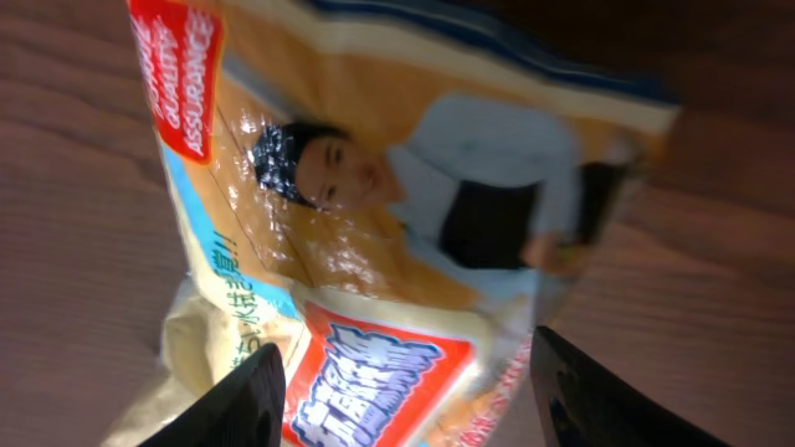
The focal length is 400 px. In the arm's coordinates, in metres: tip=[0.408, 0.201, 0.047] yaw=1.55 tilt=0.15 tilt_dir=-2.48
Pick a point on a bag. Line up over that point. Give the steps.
Bag: at (404, 157)
Going straight down, the gripper lands at: (394, 360)
Offset right in the image ≈ 0.002 m
Offset up in the image ≈ 0.050 m
Image right, in the arm's axes = (cos(yaw), sin(yaw)) = (cos(1.55), sin(1.55)) = (0.021, 1.000)
Image up, in the arm's axes = (-sin(yaw), cos(yaw)) = (-1.000, 0.021)
Move = offset right * image right + offset up * image up = 0.002 * (0.021, 1.000) + 0.050 * (-1.000, 0.021) = (-0.050, 0.003) m
Target = tip + move = (0.408, 0.201) + (-0.050, 0.003) = (0.358, 0.204) m
Length of the move = sqrt((-0.050)^2 + 0.003^2) = 0.050 m
Lined up before the move (within 0.02 m)? 0.050 >= 0.02, so no
